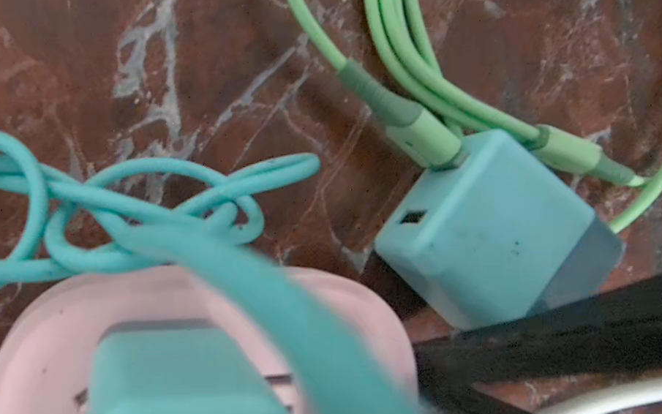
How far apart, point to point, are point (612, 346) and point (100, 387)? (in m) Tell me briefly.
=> I'd say 0.092 meters.
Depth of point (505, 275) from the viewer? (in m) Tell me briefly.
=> 0.140 meters from the camera.
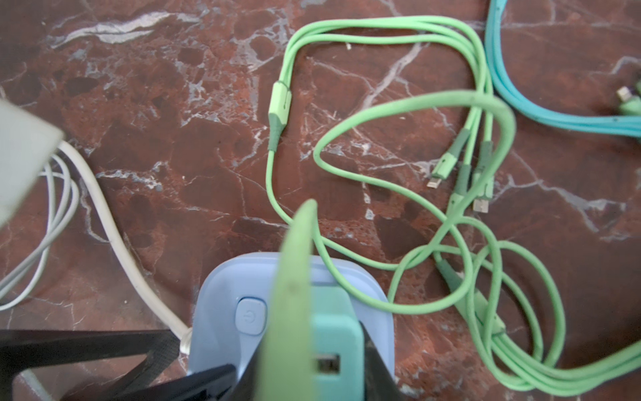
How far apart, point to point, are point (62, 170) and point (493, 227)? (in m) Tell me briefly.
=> I'd say 0.285 meters.
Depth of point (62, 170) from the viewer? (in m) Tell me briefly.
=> 0.158 meters from the camera.
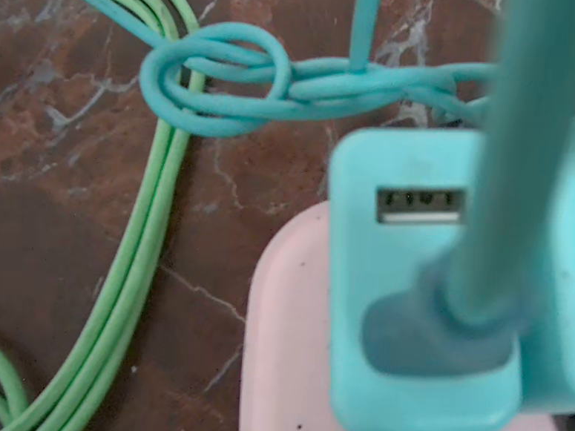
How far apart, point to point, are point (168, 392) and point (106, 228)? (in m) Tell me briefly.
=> I'd say 0.045 meters.
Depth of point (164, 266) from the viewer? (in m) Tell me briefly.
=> 0.150 meters from the camera.
